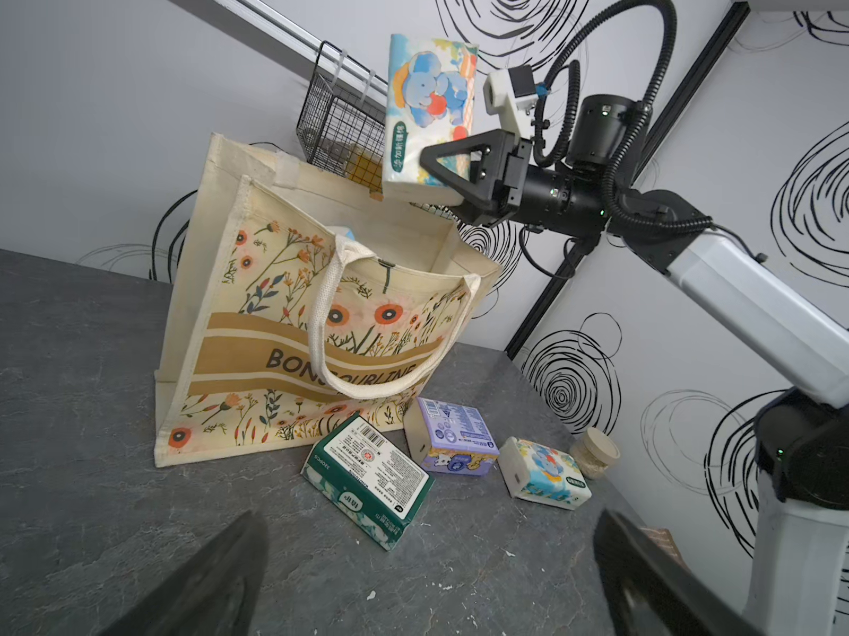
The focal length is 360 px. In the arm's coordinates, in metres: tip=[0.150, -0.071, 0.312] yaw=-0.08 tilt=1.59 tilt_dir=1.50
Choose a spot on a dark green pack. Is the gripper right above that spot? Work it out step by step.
Dark green pack: pixel (367, 479)
Going straight down, the gripper lands: below the picture
Gap right in the picture ≈ 0.054 m
Gap up in the picture ≈ 0.238 m
Picture right, in the arm's axes = (cos(yaw), sin(yaw)) = (cos(-0.08), sin(-0.08)) = (0.997, -0.080)
Picture up, in the arm's axes = (-sin(yaw), cos(yaw)) = (0.080, 0.997)
Move = gap right × picture right + gap up × picture up = 0.054 × (0.997, -0.080) + 0.238 × (0.080, 0.997) = (0.073, 0.233) m
New position = tip + move = (0.150, -0.071) + (0.073, 0.233) = (0.223, 0.162) m
Length of the move = √(0.073² + 0.233²) = 0.244 m
Lined up (within 0.02 m)? 0.244 ≥ 0.02, so no
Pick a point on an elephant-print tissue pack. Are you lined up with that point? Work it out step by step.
Elephant-print tissue pack: pixel (425, 105)
Going straight down, the gripper lands: below the picture
Gap right in the picture ≈ -0.059 m
Gap up in the picture ≈ 0.333 m
Picture right, in the arm's axes = (cos(yaw), sin(yaw)) = (cos(-0.08), sin(-0.08)) = (0.997, -0.080)
Picture up, in the arm's axes = (-sin(yaw), cos(yaw)) = (0.080, 0.997)
Move = gap right × picture right + gap up × picture up = -0.059 × (0.997, -0.080) + 0.333 × (0.080, 0.997) = (-0.032, 0.337) m
New position = tip + move = (0.150, -0.071) + (-0.032, 0.337) = (0.118, 0.266) m
Length of the move = √((-0.032)² + 0.337²) = 0.339 m
Lined up (within 0.02 m)? 0.339 ≥ 0.02, so no
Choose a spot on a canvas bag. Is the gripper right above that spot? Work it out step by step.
Canvas bag: pixel (279, 351)
Going straight down, the gripper lands: below the picture
Gap right in the picture ≈ -0.093 m
Gap up in the picture ≈ 0.276 m
Picture right, in the arm's axes = (cos(yaw), sin(yaw)) = (cos(-0.08), sin(-0.08)) = (0.997, -0.080)
Picture up, in the arm's axes = (-sin(yaw), cos(yaw)) = (0.080, 0.997)
Move = gap right × picture right + gap up × picture up = -0.093 × (0.997, -0.080) + 0.276 × (0.080, 0.997) = (-0.071, 0.283) m
New position = tip + move = (0.150, -0.071) + (-0.071, 0.283) = (0.079, 0.212) m
Length of the move = √((-0.071)² + 0.283²) = 0.292 m
Lined up (within 0.02 m)? 0.292 ≥ 0.02, so no
